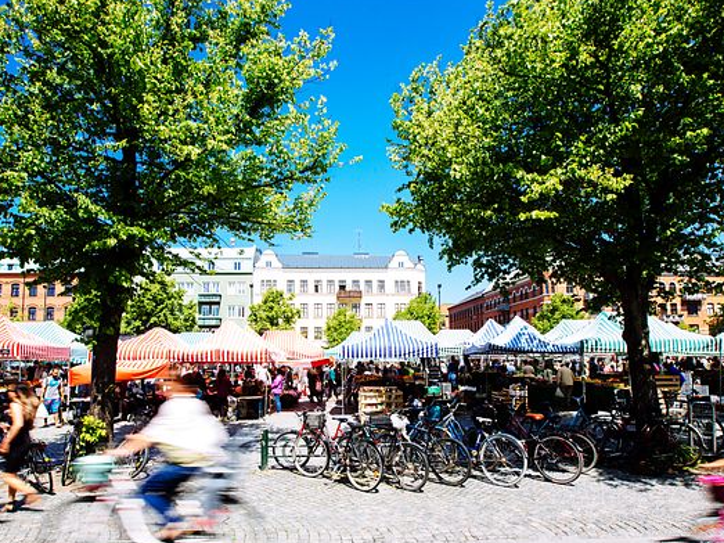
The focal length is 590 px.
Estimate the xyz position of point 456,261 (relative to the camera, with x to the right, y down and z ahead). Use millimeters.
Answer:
(2169, -238, 13662)

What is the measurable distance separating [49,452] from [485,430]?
932cm

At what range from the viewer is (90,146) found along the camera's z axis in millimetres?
10583

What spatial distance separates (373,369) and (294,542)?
3460 centimetres

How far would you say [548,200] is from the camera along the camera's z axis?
1118 cm

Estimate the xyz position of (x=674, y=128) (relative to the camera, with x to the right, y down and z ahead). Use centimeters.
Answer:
(528, -242, 1003)

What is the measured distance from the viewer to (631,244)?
10.5 meters

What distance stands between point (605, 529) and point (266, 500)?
4.70 m

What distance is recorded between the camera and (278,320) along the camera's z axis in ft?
220

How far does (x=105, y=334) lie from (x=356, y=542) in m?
6.95

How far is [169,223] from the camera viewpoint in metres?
11.0

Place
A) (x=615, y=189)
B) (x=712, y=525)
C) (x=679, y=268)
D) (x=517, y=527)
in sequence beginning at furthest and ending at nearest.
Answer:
(x=679, y=268)
(x=615, y=189)
(x=517, y=527)
(x=712, y=525)

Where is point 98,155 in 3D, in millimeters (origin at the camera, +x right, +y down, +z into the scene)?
(-4694, -2061, 10537)

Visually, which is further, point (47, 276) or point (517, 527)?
point (47, 276)

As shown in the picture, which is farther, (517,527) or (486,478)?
(486,478)

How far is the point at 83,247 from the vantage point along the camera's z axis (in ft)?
32.7

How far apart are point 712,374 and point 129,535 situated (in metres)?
26.7

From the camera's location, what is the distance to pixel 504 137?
11559 millimetres

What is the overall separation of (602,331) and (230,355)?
14.5 metres

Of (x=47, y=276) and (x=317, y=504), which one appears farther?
(x=47, y=276)

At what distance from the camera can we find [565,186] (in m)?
10.7

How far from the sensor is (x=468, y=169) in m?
10.9

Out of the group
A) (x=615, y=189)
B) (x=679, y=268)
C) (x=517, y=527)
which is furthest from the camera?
(x=679, y=268)
